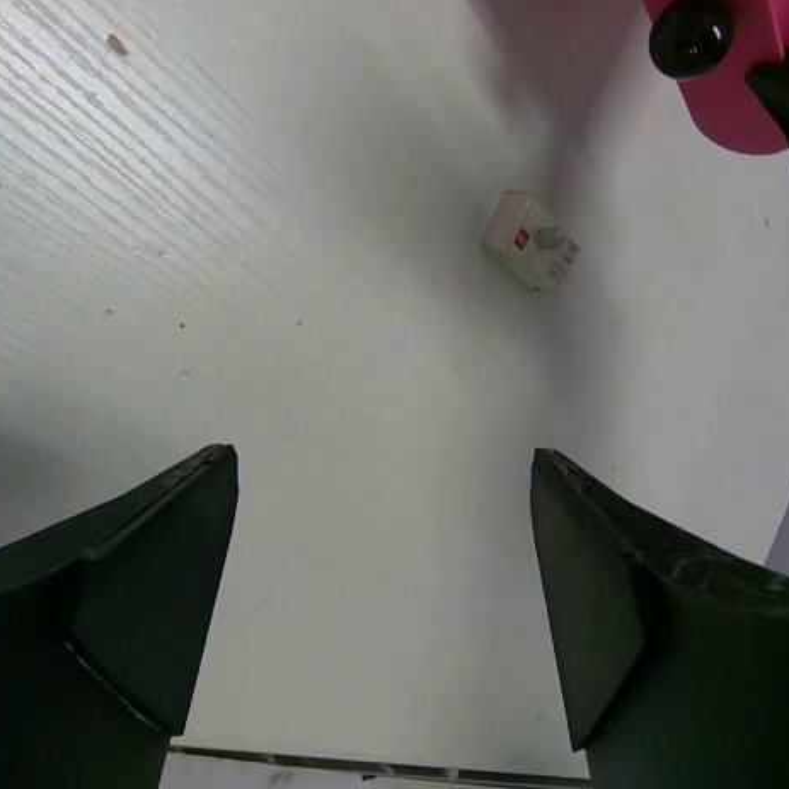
By how much should the gripper move forward to bring its tips level with the small white eraser located at (525, 239), in cm? Just the number.
Answer:
17.8
sideways offset the small white eraser located at (525, 239) vs gripper
Report lengths in cm. Just the number. Count left as positive.
Answer:
-6.2
